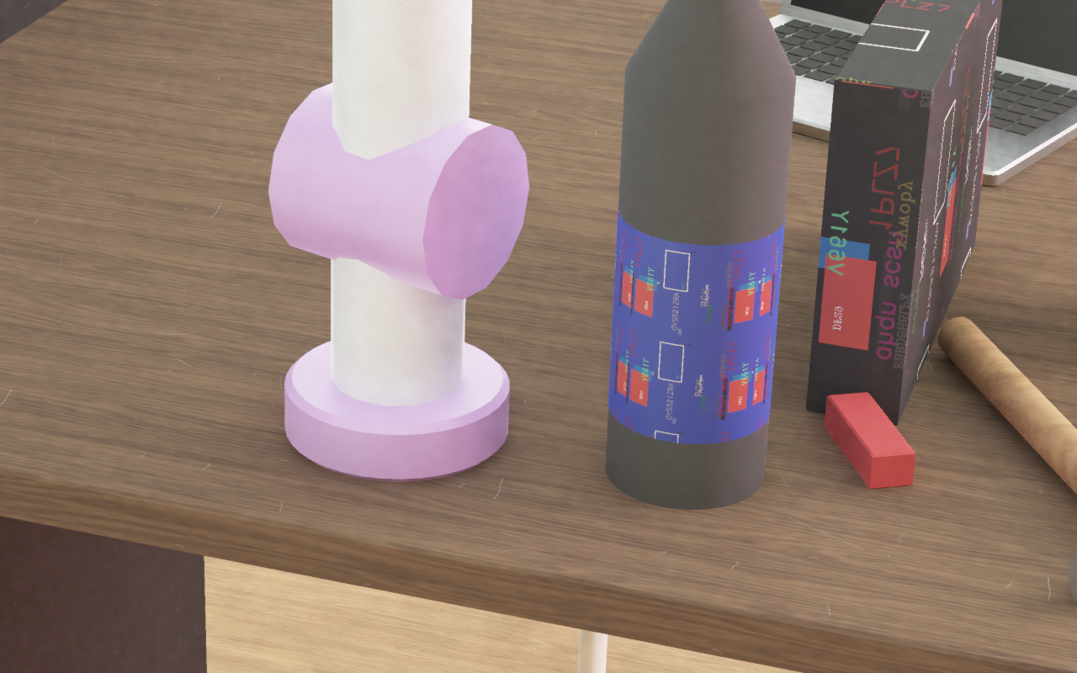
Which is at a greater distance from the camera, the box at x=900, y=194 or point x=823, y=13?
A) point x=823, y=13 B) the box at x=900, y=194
A
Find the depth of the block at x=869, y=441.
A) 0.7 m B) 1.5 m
B
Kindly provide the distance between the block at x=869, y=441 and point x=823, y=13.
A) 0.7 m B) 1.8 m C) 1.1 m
A
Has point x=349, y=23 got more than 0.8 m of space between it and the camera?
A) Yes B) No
A
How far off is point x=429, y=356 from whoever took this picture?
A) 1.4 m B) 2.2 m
A
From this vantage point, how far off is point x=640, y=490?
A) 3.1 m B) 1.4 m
B
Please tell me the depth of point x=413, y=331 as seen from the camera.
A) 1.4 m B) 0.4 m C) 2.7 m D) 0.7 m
A
